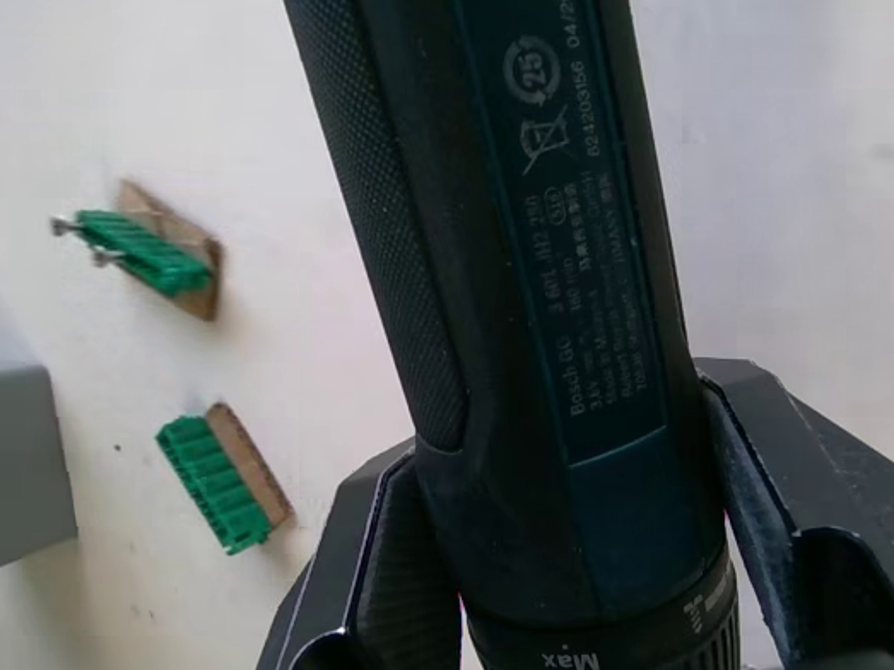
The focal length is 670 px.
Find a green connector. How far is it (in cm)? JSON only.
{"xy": [194, 450], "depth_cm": 20.8}
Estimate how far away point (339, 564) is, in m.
0.068
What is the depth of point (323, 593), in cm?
6.5
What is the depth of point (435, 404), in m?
0.069
